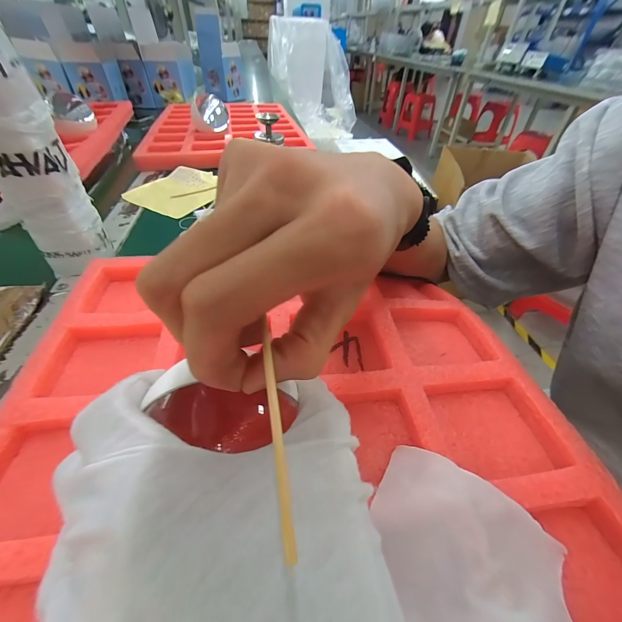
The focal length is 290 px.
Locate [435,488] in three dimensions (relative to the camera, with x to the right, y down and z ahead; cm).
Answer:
(6.0, 8.6, 14.2)

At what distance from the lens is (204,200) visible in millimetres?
445

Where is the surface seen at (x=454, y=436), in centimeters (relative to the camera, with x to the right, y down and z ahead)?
(8.7, 7.7, 17.7)

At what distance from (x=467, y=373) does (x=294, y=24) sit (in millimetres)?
2342

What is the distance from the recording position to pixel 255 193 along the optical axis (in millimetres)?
84

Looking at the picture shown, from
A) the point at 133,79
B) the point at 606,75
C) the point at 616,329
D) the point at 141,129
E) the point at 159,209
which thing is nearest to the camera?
the point at 616,329

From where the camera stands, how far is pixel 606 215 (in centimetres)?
21.6

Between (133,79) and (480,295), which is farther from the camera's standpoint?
(133,79)

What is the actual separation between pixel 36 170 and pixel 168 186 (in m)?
0.254

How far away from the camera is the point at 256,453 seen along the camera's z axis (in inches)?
3.93

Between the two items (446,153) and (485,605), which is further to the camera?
(446,153)

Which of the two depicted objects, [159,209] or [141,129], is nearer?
[159,209]

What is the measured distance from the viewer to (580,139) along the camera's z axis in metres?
0.225

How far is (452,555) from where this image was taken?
0.410 ft

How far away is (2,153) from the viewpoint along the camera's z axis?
0.221 m

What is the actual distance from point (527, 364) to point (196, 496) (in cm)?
135.7

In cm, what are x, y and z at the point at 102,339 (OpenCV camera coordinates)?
(-15.8, 2.2, 22.0)

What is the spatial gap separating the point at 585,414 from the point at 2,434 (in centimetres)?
42.4

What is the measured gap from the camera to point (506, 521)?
0.440ft

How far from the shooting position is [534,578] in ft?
0.401

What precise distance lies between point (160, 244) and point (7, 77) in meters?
0.226

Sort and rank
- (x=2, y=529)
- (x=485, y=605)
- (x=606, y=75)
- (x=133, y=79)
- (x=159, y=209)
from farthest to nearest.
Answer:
(x=606, y=75) → (x=133, y=79) → (x=159, y=209) → (x=2, y=529) → (x=485, y=605)

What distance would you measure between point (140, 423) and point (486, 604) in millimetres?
148
